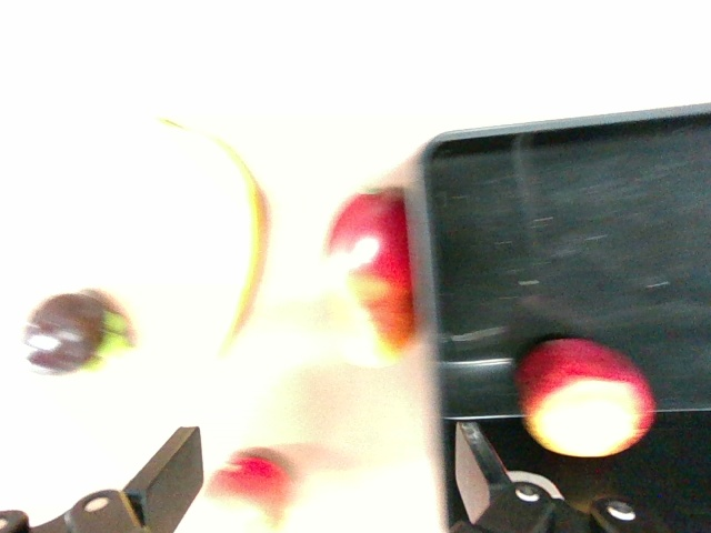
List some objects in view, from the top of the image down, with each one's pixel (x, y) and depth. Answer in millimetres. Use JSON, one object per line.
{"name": "black tray", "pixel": [598, 229], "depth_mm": 286}
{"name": "red apple", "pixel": [368, 254], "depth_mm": 247}
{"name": "red apple", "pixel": [579, 398], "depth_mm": 258}
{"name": "red apple", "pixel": [261, 483], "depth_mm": 350}

